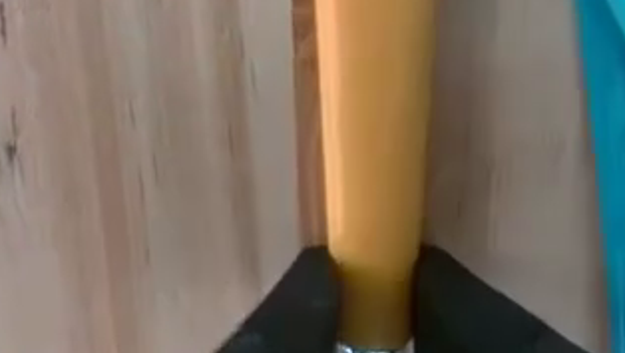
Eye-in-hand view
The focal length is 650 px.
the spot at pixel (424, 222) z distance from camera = 4 in
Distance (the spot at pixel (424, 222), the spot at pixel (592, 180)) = 1 in
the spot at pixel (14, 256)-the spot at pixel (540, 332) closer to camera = the spot at pixel (540, 332)
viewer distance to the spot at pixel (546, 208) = 4 in
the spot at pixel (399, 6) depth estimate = 3 in
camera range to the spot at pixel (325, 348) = 3 in
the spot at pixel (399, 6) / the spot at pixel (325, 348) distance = 2 in
